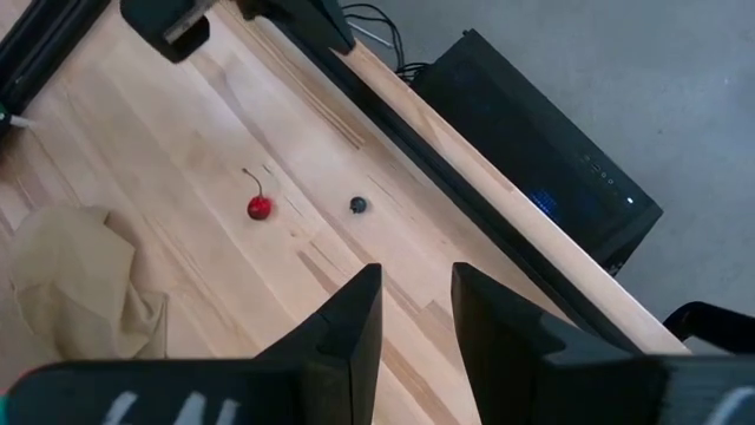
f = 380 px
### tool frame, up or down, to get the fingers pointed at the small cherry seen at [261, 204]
down

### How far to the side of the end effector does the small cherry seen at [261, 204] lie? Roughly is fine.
left: 13 centimetres

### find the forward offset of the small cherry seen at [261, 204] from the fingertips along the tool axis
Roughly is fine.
26 centimetres

